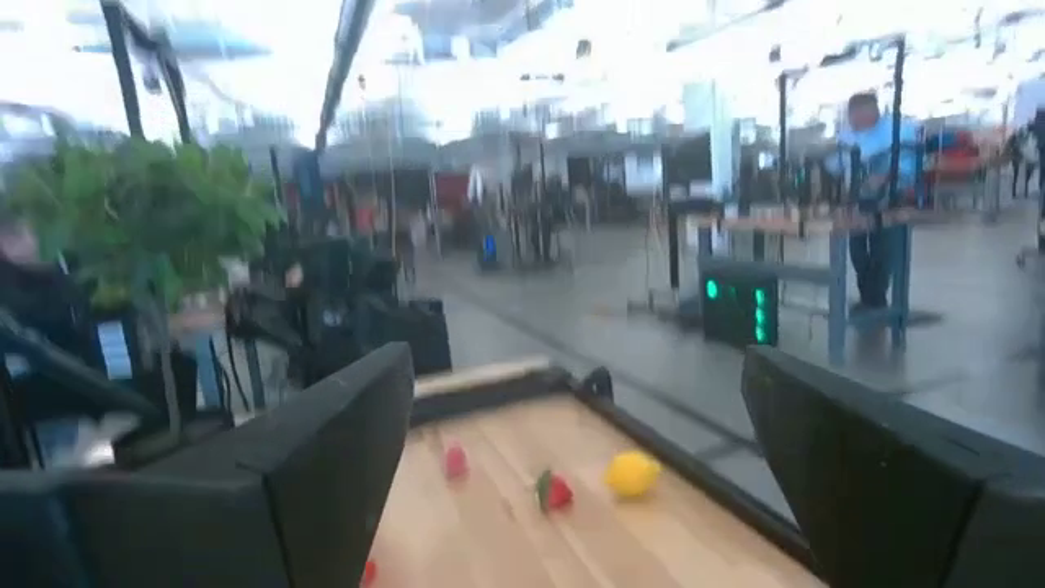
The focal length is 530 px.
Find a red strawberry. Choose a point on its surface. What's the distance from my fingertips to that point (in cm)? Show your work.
Where the fingertips would meet: pixel (574, 384), depth ≈ 10.9 cm
Red strawberry: pixel (552, 489), depth ≈ 55.0 cm
Ahead = object depth − fingertip depth = 55.0 − 10.9 = 44.1 cm
Right of the fingertips ≈ 2.0 cm
Down from the fingertips ≈ 18.4 cm
Straight-line distance = √(ahead² + right² + down²) = √(44.1² + 2.0² + 18.4²) = 47.8 cm
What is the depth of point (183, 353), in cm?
183.8
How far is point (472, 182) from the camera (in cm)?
495.2
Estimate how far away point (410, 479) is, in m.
0.629
